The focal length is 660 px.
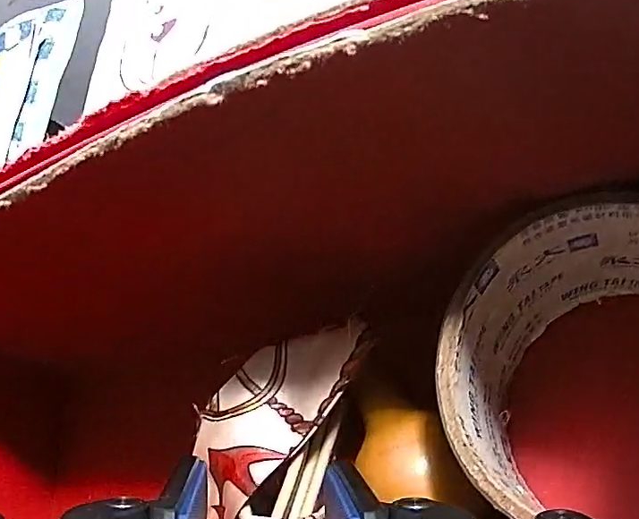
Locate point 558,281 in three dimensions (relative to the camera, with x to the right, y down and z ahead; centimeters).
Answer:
(6.8, 0.5, 18.1)

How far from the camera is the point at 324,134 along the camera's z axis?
0.432 ft

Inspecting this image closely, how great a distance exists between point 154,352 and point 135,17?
26.0 centimetres

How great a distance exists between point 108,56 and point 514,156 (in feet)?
1.12

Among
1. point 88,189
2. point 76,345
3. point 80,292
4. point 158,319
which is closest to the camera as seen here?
point 88,189

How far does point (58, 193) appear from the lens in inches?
5.81

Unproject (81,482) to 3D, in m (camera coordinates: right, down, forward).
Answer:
(-0.105, 0.098, 0.271)

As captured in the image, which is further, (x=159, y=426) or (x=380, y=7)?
(x=159, y=426)

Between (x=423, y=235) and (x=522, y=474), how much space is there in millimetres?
80

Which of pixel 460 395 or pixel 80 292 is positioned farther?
pixel 80 292

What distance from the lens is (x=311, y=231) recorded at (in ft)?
0.55

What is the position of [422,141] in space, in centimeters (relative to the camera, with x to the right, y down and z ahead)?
(2.1, -2.4, 13.4)

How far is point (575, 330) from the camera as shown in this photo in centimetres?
19.6

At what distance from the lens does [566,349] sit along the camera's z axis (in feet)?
0.64

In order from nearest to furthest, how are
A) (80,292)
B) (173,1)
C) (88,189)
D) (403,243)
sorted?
(88,189) → (403,243) → (80,292) → (173,1)

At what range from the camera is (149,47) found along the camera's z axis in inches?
15.22

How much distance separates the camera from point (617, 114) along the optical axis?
123 mm

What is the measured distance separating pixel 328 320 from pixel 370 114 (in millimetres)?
93

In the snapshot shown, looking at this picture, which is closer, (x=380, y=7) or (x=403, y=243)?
(x=380, y=7)

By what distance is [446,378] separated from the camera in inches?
5.82

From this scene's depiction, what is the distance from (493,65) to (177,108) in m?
0.06

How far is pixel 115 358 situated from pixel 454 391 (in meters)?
0.16

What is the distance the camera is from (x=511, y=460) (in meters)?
0.18
